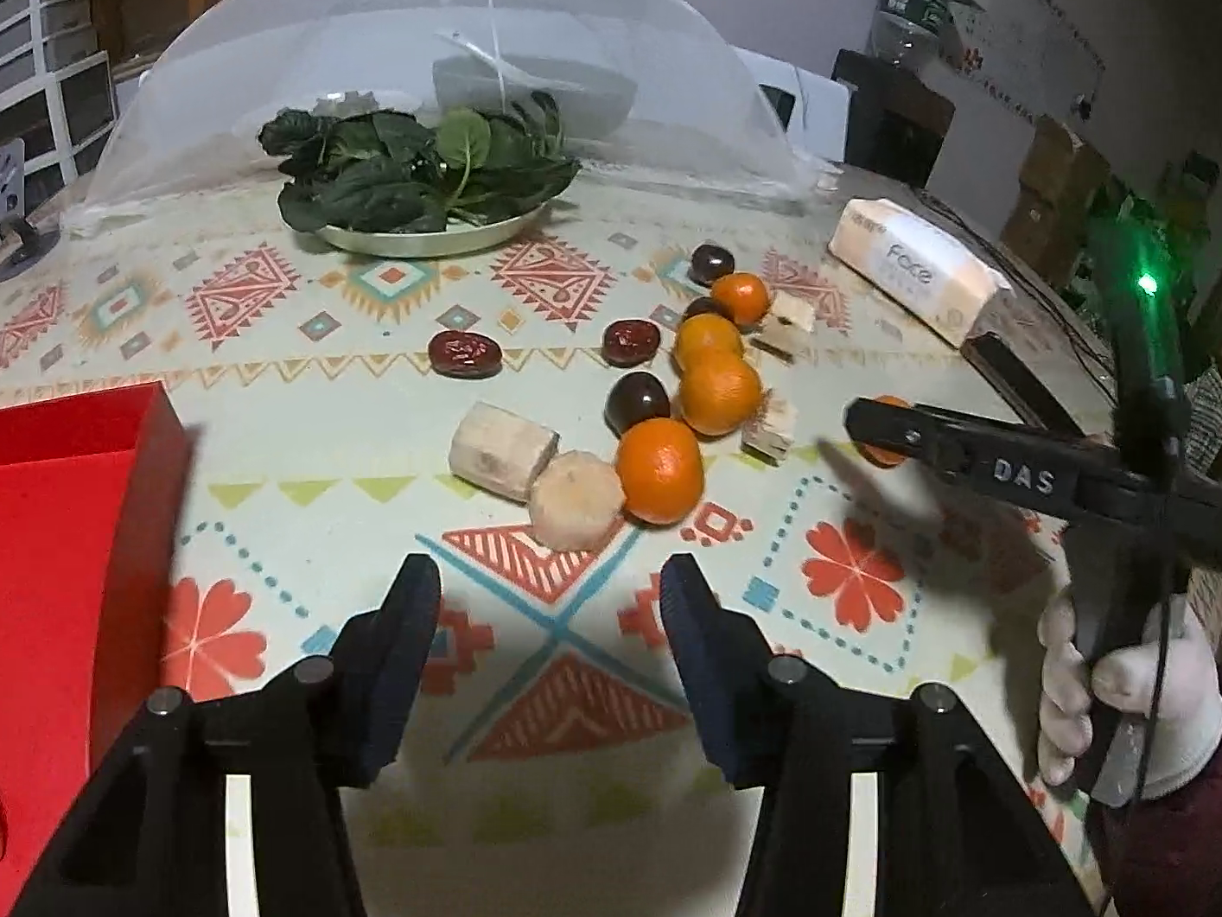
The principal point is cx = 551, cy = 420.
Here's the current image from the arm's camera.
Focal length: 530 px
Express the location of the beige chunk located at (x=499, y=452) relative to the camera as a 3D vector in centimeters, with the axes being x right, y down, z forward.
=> (-1.7, 0.8, 17.3)
